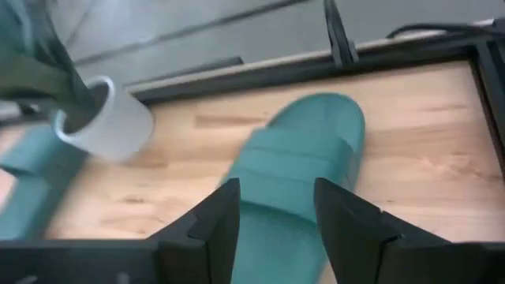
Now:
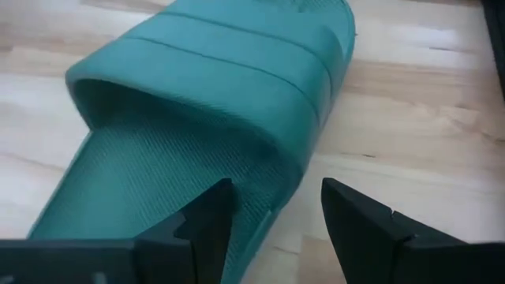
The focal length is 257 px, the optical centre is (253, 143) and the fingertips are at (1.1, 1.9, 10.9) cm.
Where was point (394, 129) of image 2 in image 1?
[405, 180]
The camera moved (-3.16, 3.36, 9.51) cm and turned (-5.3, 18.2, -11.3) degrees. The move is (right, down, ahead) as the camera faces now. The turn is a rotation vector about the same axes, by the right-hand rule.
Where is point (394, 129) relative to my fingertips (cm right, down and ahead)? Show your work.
Same point in image 1: (405, 180)
Lens distortion: small
With the camera's turn undone = (405, 180) rotated by (5.3, -18.2, 11.3) degrees = (302, 171)
Parallax in x = 302 − 394 = -92 px
Pixels from centre = 302 − 253 = 49 px
Depth = (focal length × move right − pixels from centre × move ahead) ÷ parallax = (257 × (-3.16) − 49 × 9.51) ÷ (-92) = (-812.12 − 465.99) ÷ (-92) = -1278.11 ÷ (-92) = 13.9 cm
Right of the camera = (x − centre x) × depth ÷ focal length = (394 − 253) × 13.9 ÷ 257 = 7.6 cm
Down from the camera = (y − centre y) × depth ÷ focal length = (129 − 143) × 13.9 ÷ 257 = -0.8 cm
From the fingertips = (right, down, depth) − fingertips = (7.6, -0.8, 13.9) − (1.1, 1.9, 10.9) = (6.5, -2.7, 3.0) cm
Would the fingertips close on that exact spot? no
